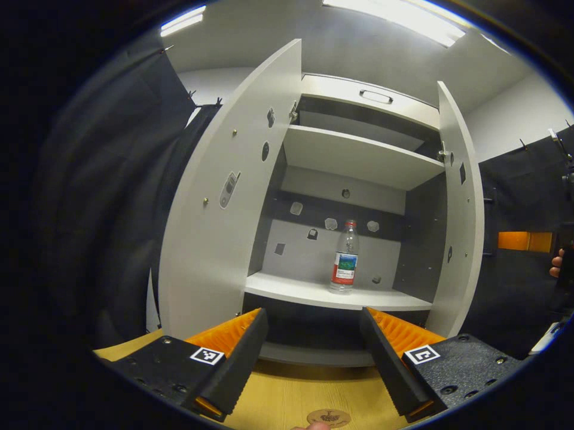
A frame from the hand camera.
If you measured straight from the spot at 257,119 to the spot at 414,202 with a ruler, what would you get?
approx. 585 mm
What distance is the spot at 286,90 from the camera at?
approx. 327 mm
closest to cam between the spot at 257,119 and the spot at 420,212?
the spot at 257,119
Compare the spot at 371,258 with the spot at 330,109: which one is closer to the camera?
the spot at 330,109
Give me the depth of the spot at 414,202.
approx. 557 mm
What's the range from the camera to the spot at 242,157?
approx. 251 mm
